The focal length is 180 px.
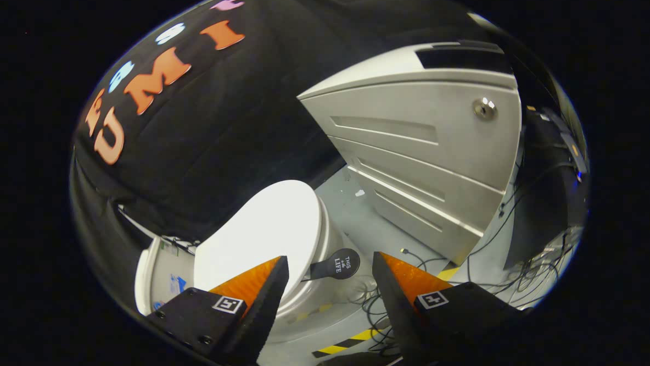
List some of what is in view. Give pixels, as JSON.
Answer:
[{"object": "tall grey cabinet", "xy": [429, 148]}, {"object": "dark round tag", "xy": [340, 264]}, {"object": "cistern", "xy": [162, 277]}]

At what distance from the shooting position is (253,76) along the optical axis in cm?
73.2

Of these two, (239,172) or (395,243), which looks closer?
(395,243)

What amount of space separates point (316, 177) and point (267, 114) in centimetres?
64.3

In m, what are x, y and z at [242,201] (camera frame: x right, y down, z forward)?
(-0.558, 0.143, 1.129)

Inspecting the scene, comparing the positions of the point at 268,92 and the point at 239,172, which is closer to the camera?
the point at 268,92

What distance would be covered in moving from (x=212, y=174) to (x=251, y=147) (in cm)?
29.9

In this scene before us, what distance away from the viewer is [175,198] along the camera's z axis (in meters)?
0.85

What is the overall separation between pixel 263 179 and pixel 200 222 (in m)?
0.63

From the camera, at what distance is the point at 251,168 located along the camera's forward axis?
103.1cm

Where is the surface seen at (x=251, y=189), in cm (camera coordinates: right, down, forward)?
(-48.4, 4.9, 111.1)

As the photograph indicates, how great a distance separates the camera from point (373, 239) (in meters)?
0.55

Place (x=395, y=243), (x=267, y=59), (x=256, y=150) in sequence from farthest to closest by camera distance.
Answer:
(x=256, y=150) > (x=267, y=59) > (x=395, y=243)

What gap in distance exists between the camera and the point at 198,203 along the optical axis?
3.162 ft

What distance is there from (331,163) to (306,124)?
1.333 ft

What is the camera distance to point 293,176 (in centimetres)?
123.0

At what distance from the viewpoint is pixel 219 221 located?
113.3 centimetres

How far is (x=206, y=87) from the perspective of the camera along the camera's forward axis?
62.9 centimetres
